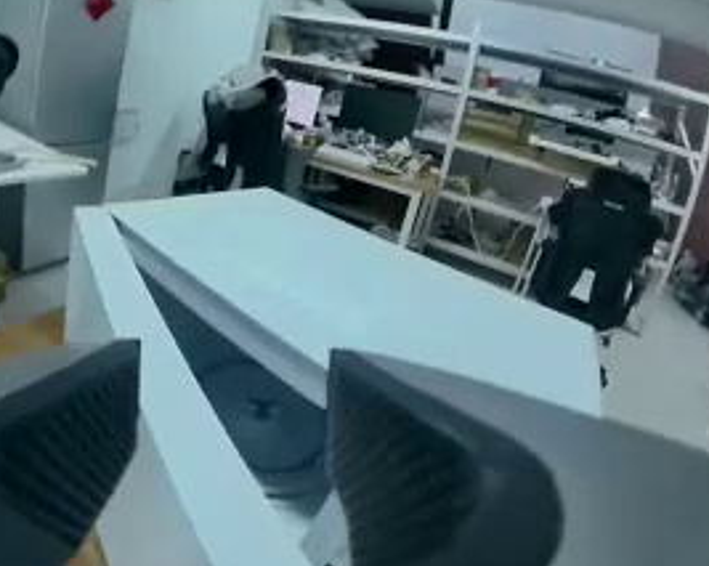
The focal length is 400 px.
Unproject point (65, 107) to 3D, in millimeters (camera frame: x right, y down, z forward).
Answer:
(-1474, -835, 1558)

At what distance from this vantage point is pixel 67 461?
72 millimetres

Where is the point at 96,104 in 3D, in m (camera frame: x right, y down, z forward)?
(-1.407, -0.927, 1.744)

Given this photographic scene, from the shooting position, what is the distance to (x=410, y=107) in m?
3.30

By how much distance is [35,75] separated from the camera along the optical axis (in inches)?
51.68

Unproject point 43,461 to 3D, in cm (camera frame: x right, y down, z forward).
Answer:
(-5.5, 3.9, 6.4)

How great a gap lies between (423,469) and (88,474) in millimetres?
70

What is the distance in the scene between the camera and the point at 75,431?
0.07 meters

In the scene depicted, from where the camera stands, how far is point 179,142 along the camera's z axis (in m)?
3.12

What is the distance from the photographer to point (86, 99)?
5.434 feet

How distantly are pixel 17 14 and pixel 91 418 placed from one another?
2361 millimetres

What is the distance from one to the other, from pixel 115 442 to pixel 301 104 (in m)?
3.78

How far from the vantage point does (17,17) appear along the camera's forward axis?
1.22 meters

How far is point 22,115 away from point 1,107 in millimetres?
215

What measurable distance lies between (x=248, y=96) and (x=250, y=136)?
0.23m

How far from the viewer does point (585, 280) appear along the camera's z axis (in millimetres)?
2385

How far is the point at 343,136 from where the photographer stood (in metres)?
3.36
